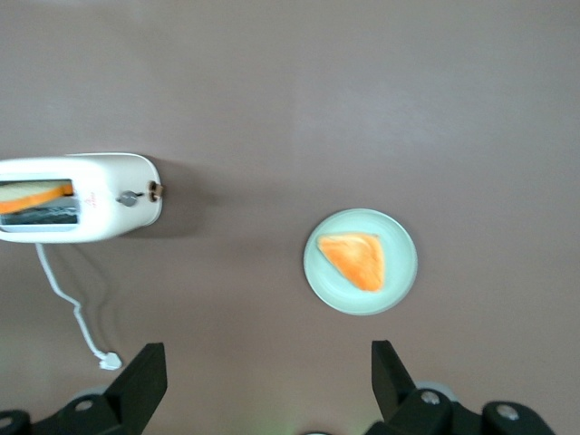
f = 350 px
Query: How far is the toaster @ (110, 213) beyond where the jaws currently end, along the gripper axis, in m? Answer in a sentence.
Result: The forward distance from the fingertips along the tool axis to the toaster @ (110, 213) is 0.362 meters.
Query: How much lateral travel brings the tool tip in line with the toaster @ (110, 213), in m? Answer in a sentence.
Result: The side-to-side move that centers the gripper on the toaster @ (110, 213) is 0.264 meters to the left.
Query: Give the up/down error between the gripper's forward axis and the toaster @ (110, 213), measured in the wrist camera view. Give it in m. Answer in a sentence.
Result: In the eye-in-hand camera, the up/down gap between the gripper's aim and the toaster @ (110, 213) is 0.014 meters up.
